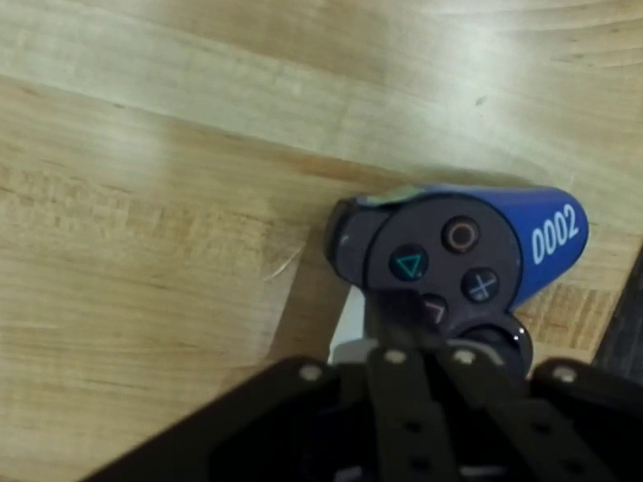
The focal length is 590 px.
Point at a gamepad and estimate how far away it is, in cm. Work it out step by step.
Pixel: (471, 244)
Opposite edges: (359, 196), (547, 284)
Span in pixels = sqrt((547 - 359)**2 + (284 - 196)**2) = 208 px
Actual span ~ 6.7 cm
Distance = focal length * actual span / span in pixels = 590 * 6.7 / 208 = 19.0 cm
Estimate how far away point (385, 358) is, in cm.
12.6
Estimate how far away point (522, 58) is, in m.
0.205
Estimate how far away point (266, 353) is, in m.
0.225
